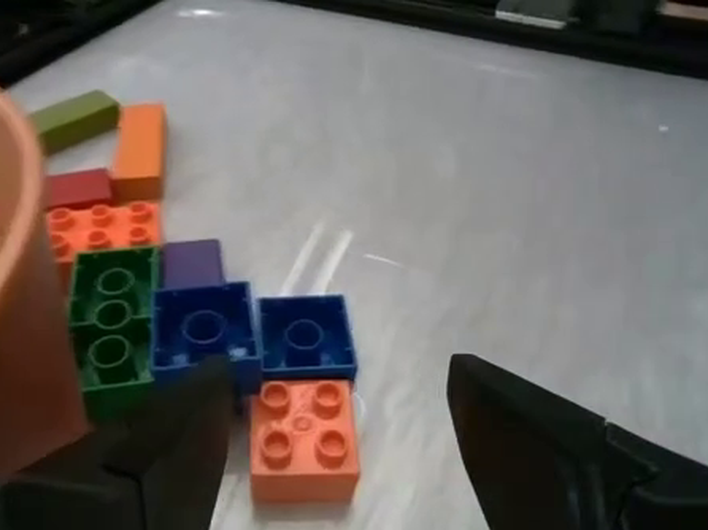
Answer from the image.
With the gripper opened to 0.6in, will the orange square block near 303,453 fit between the fingers? Nope.
How far away from the viewer does the orange square block near 303,453 sit? [inches] 5.9in.
